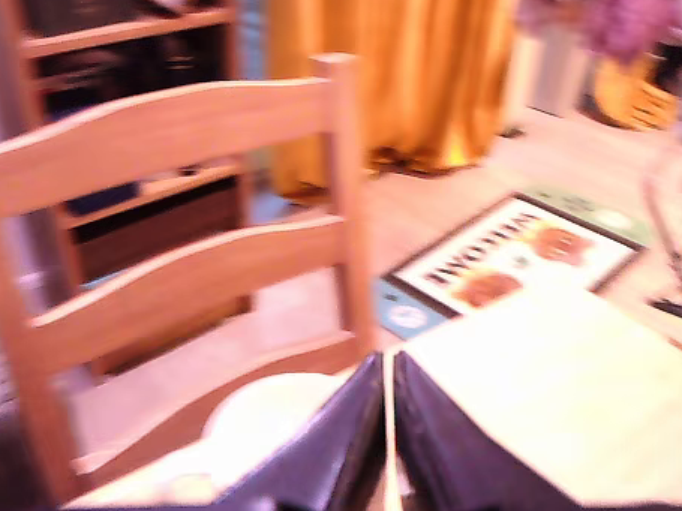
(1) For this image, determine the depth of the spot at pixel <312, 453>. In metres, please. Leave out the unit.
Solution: 0.09
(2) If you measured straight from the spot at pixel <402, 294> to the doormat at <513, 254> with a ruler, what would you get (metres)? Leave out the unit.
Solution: 0.35
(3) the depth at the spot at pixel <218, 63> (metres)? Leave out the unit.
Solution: 1.23
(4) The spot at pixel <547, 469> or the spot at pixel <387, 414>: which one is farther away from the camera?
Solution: spot at pixel <547, 469>
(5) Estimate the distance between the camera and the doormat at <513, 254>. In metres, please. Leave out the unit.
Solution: 1.79
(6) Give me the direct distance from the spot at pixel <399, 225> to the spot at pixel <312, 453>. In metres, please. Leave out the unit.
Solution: 1.82
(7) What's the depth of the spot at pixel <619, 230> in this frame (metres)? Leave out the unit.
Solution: 1.89
